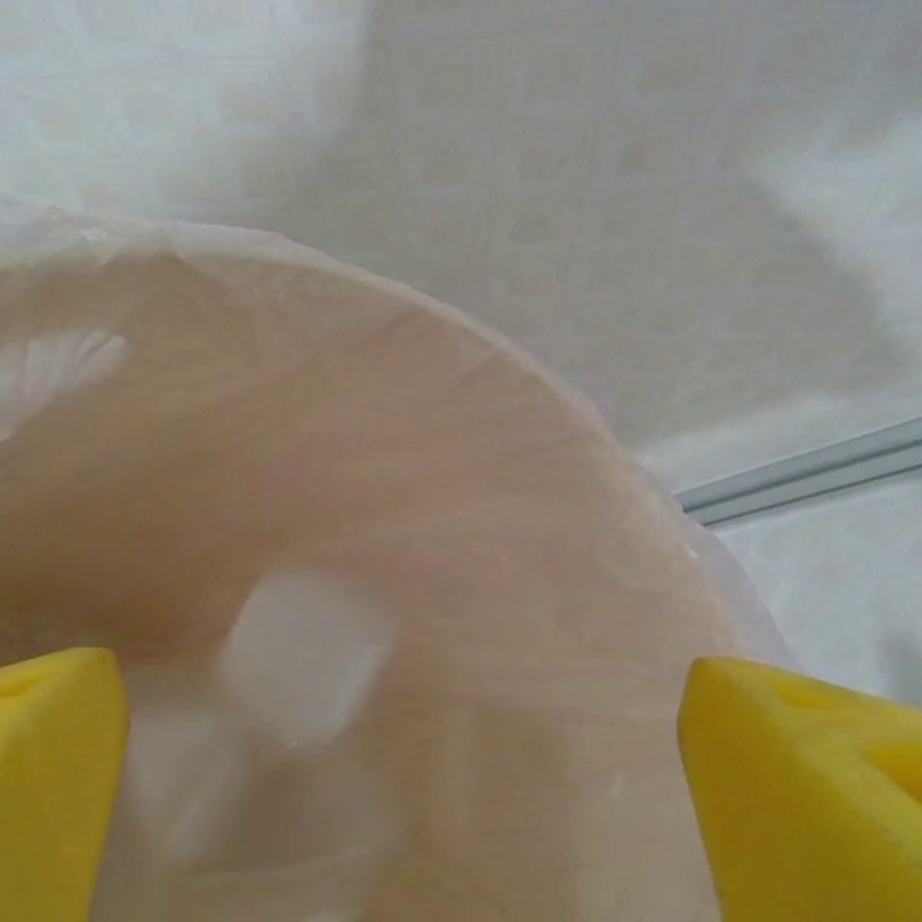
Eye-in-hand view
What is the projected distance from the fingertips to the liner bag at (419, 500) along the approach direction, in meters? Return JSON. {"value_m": 0.121}
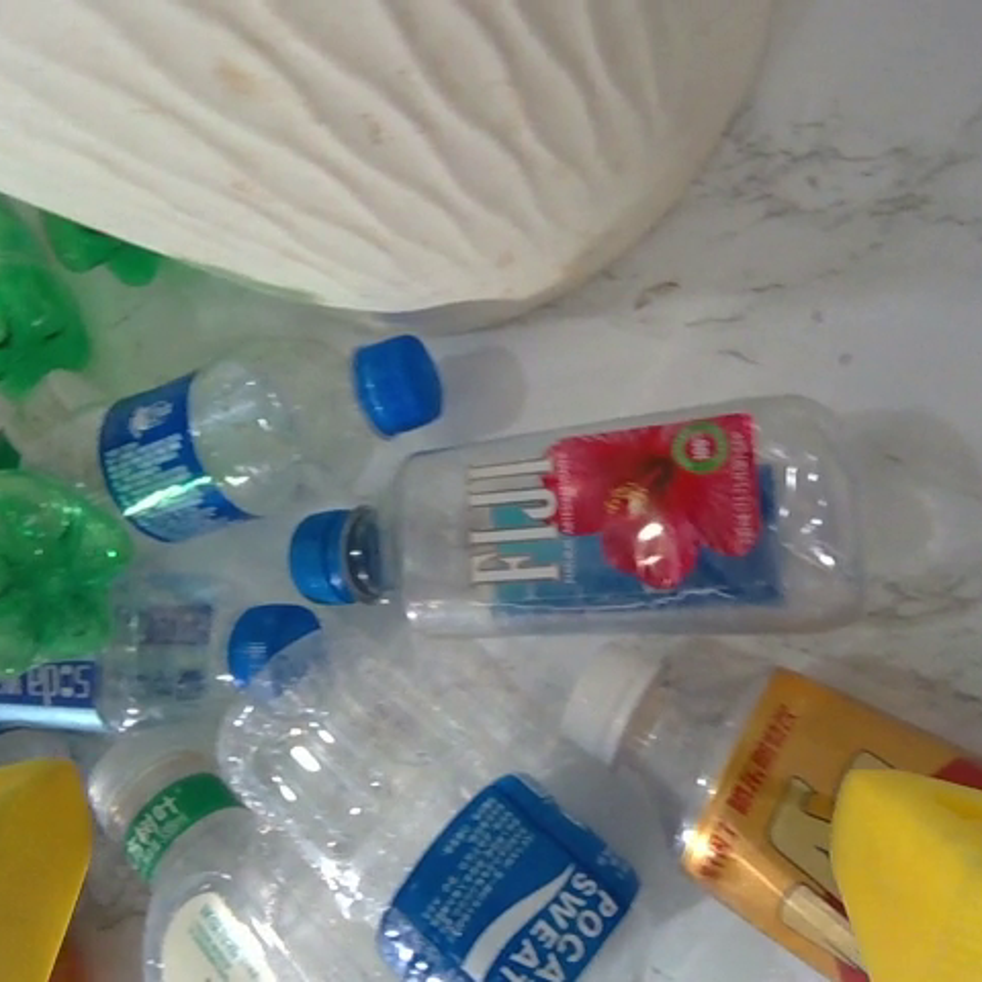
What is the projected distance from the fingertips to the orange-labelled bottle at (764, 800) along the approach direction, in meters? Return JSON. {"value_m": 0.062}
